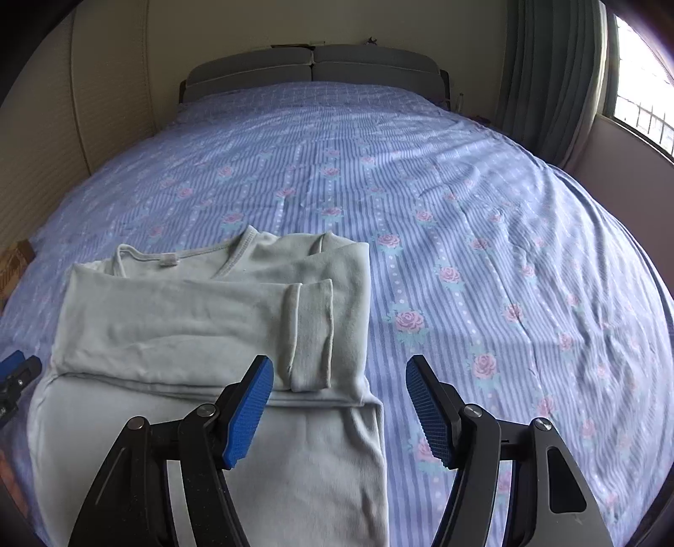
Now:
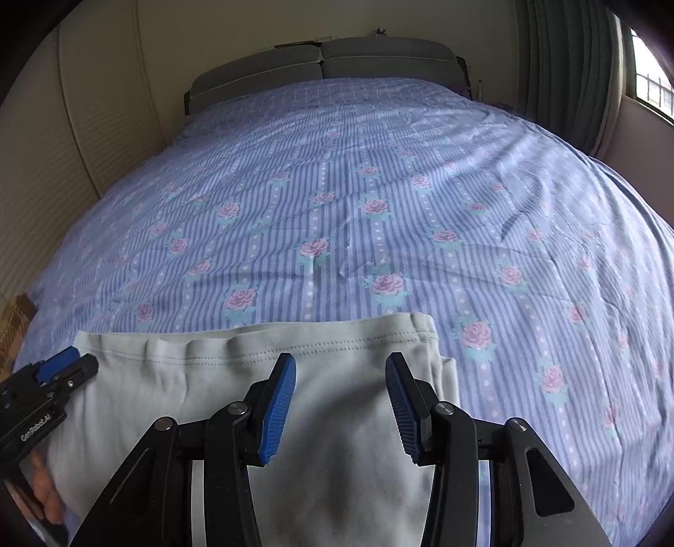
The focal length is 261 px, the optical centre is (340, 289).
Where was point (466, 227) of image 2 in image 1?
[394, 187]
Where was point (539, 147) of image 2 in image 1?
[491, 149]
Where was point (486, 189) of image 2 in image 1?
[420, 168]
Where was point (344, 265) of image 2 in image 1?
[304, 201]
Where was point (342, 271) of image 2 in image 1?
[302, 203]
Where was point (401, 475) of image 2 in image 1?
[325, 299]
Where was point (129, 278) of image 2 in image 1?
[142, 213]
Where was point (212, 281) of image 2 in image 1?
[213, 209]
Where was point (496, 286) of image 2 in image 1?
[408, 218]
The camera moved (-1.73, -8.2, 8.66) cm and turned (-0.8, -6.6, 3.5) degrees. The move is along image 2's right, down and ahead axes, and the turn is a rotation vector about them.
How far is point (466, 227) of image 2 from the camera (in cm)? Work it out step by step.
Match in image 1: (394, 187)
Lens distortion: too large to triangulate
Estimated depth ≈ 20.6 cm
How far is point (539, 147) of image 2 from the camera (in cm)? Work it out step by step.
Match in image 1: (491, 149)
Lens distortion: too large to triangulate
Estimated depth ≈ 40.1 cm
